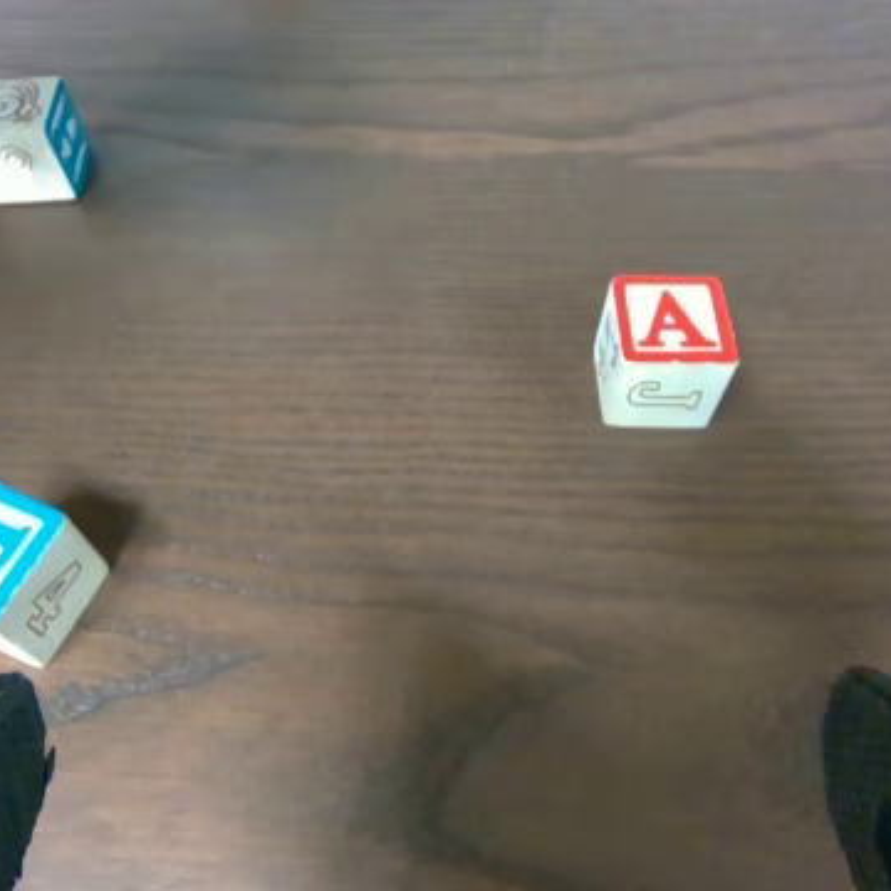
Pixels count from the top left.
- The white block at 18,132, left of the hand or right of it?
- left
- in gripper frame, up/down to the white block at 18,132 (centimetres)?
- up by 5.6 cm
